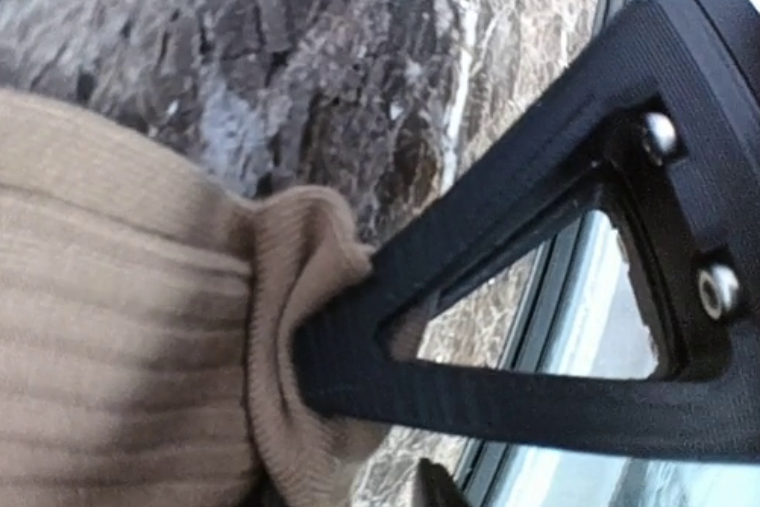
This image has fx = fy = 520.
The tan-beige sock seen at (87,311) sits 6.2 centimetres from the gripper's fingertips.
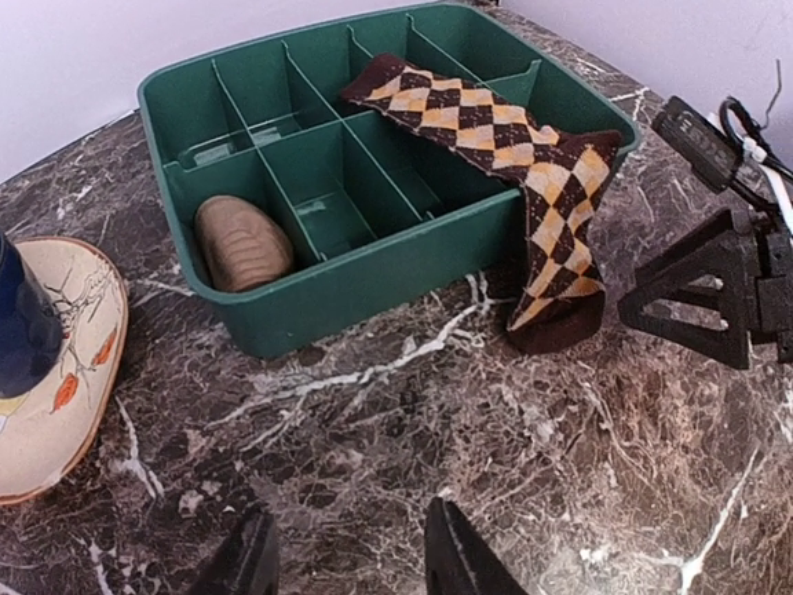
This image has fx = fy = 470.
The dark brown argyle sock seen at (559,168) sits 22.2 centimetres from the gripper's fingertips.
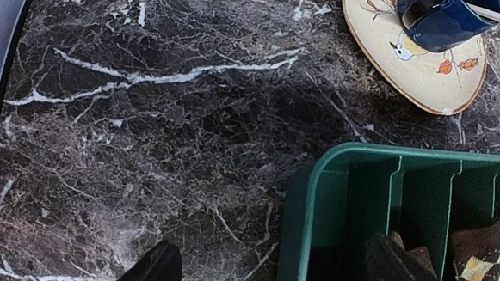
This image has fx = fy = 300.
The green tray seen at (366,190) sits 13.5 centimetres from the gripper's fingertips.
